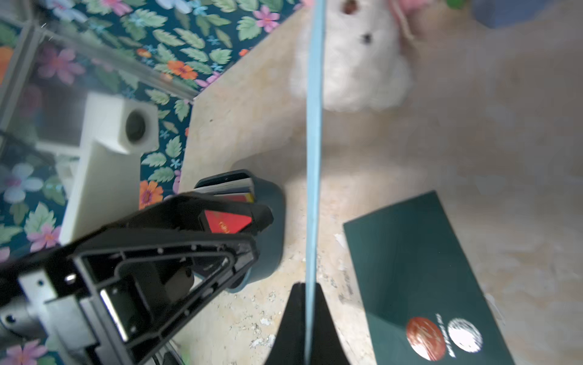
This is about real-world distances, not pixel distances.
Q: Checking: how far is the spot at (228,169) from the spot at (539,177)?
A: About 48.8cm.
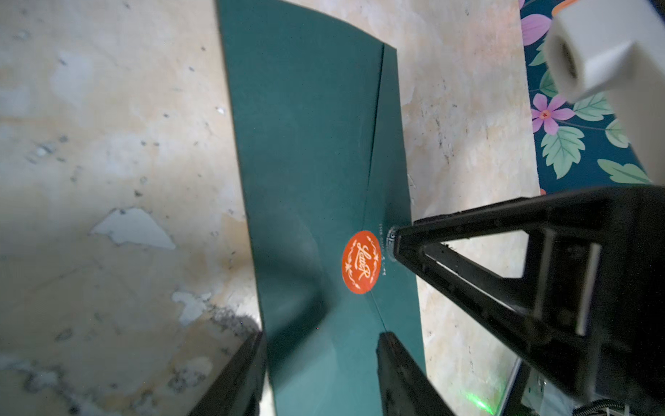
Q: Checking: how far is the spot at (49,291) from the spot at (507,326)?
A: About 14.4cm.
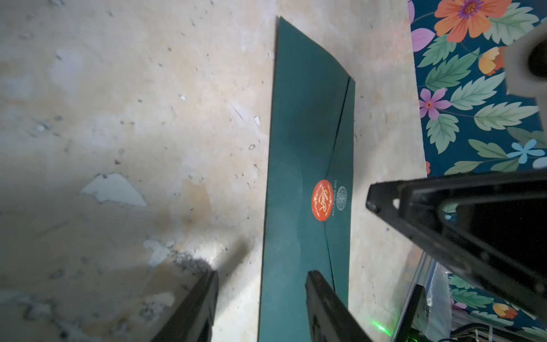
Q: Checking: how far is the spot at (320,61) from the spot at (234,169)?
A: About 11.1cm.
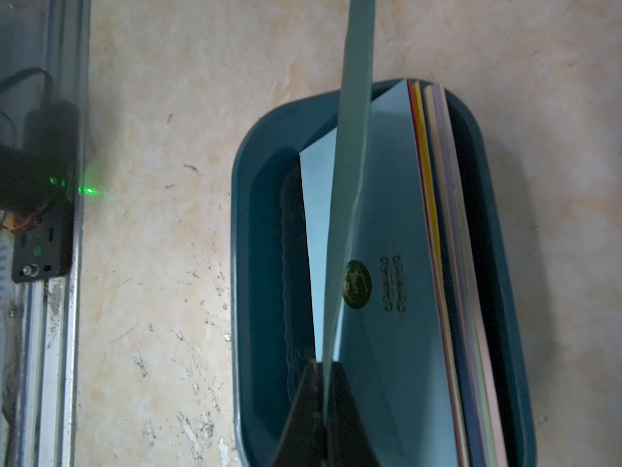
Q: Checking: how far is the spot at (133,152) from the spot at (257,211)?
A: About 21.1cm.
